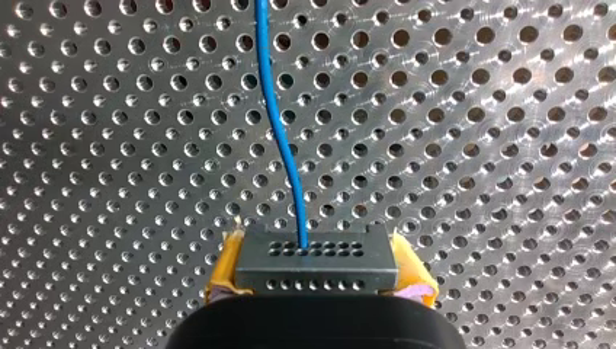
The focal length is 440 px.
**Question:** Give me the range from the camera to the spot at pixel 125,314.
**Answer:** ~33.2 centimetres.

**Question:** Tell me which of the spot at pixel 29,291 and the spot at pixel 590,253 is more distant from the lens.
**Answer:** The spot at pixel 29,291.

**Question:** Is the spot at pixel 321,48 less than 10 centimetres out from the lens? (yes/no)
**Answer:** No.

